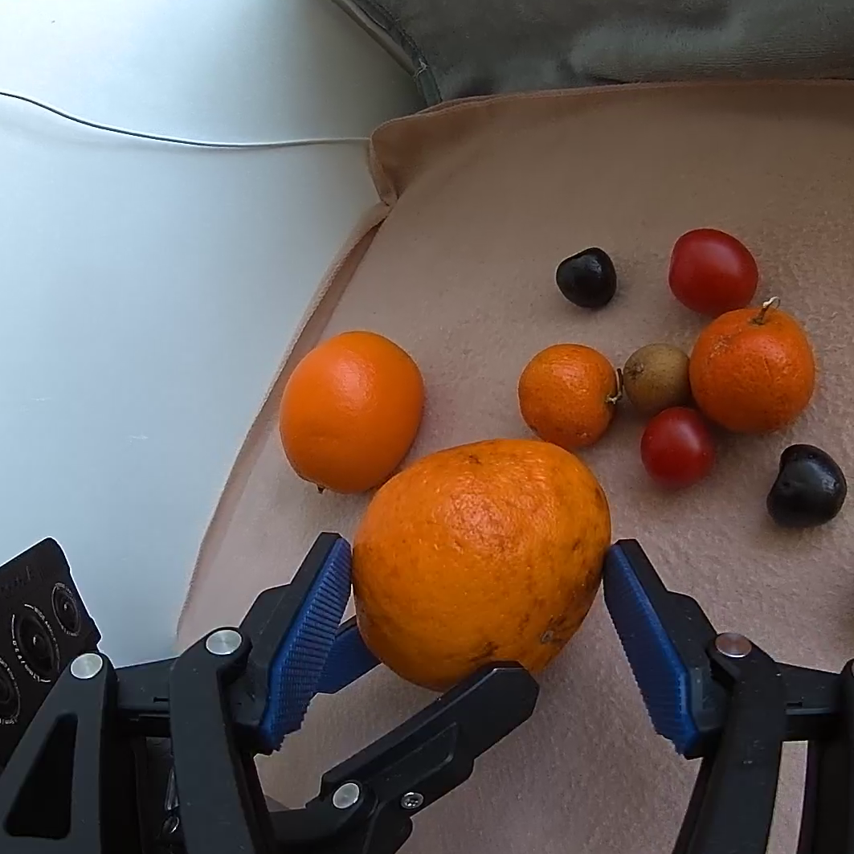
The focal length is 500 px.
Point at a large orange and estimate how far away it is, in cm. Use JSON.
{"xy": [480, 549], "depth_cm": 10.2}
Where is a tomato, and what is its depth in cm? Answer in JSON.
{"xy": [712, 269], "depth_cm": 15.1}
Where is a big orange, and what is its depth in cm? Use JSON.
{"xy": [752, 371], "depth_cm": 12.4}
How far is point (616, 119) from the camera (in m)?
0.234
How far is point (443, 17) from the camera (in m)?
0.243
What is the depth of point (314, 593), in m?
0.092
